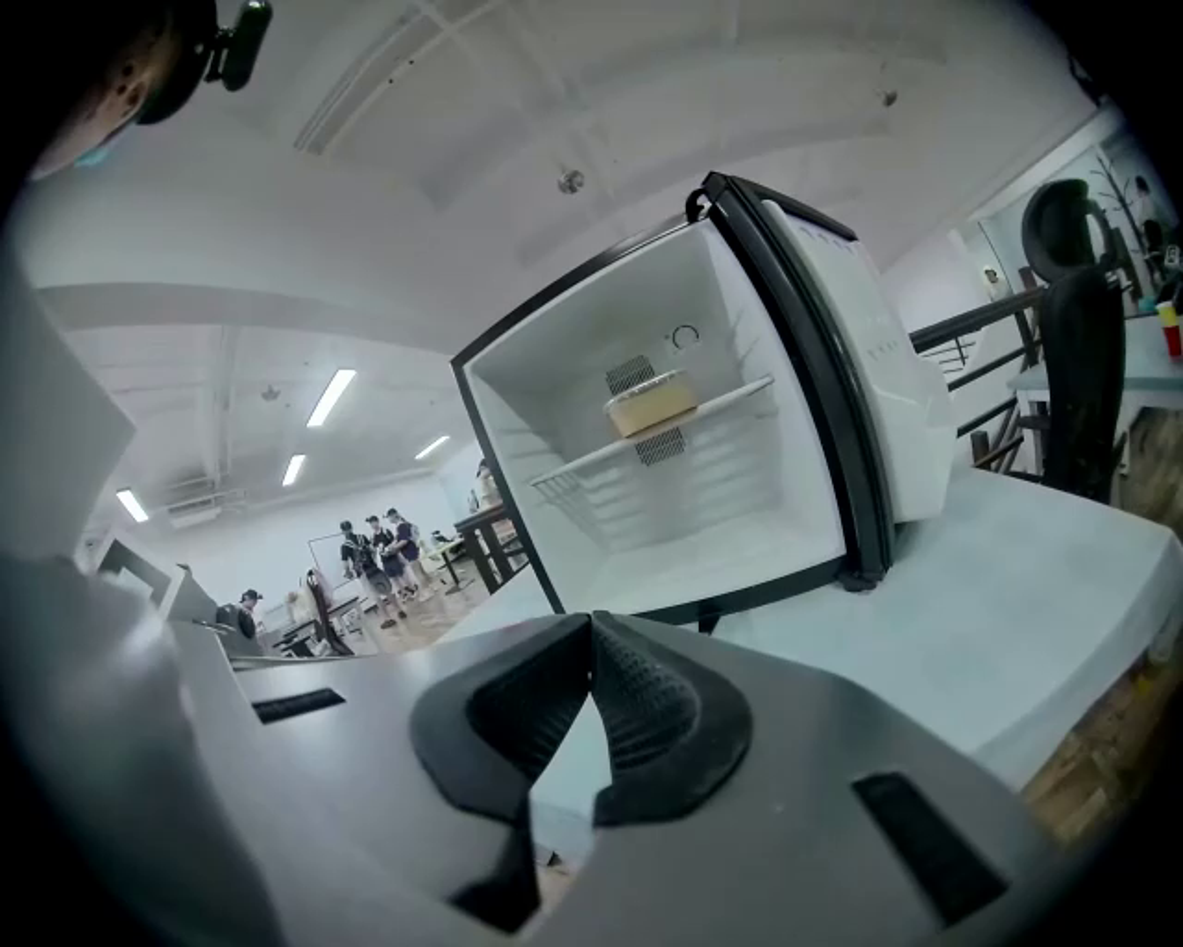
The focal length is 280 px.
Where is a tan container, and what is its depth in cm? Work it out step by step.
Position in the image: (649, 402)
Endpoints: (612, 420), (690, 386)
Apparent size = sqrt((690 - 612)^2 + (420 - 386)^2) = 85 px
True size: about 9.8 cm
Distance from the camera = focal length * true size / apparent size = 280 * 9.8 / 85 = 32.3 cm
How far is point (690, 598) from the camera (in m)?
0.323
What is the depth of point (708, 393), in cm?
45.4
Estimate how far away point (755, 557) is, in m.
0.328
